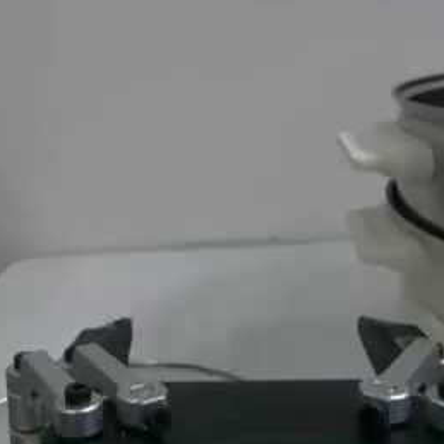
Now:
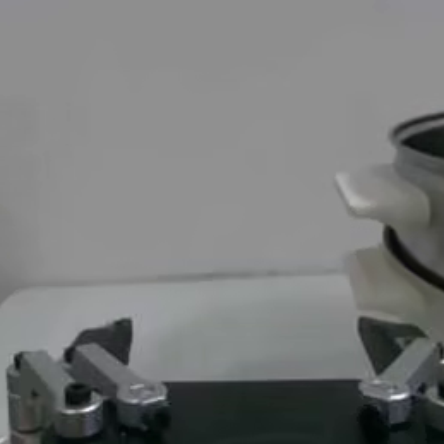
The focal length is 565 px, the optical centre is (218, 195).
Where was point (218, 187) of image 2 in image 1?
[219, 155]
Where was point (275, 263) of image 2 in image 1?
[275, 231]
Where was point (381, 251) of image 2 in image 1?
[384, 209]
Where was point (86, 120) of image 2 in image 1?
[86, 87]
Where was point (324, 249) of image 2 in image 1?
[325, 217]
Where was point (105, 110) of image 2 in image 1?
[105, 77]
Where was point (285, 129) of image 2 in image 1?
[286, 96]
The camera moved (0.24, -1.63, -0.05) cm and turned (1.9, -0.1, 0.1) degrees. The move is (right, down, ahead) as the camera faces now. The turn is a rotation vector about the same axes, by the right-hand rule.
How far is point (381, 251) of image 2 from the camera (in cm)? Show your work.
In image 1: (384, 209)
Lens distortion: small
Without the rotation = (384, 209) rotated by (-1.9, 0.1, -0.1) degrees = (385, 227)
Shift in y = 227 − 251 = -24 px
Pixels from centre = 227 − 195 = 32 px
Depth = (focal length × move down − pixels from centre × move ahead) / shift = (565 × (-1.63) − 32 × (-0.05)) / (-24) = (-920.95 − (-1.6)) / (-24) = -919.35 / (-24) = 38.3 cm
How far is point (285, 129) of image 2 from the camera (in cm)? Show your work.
In image 1: (286, 96)
Lens distortion: small
Without the rotation = (286, 96) rotated by (-1.9, 0.1, -0.1) degrees = (286, 115)
Shift in y = 115 − 129 = -14 px
Pixels from centre = 115 − 195 = -80 px
Depth = (focal length × move down − pixels from centre × move ahead) / shift = (565 × (-1.63) − (-80) × (-0.05)) / (-14) = (-920.95 − 4) / (-14) = -924.95 / (-14) = 66.1 cm
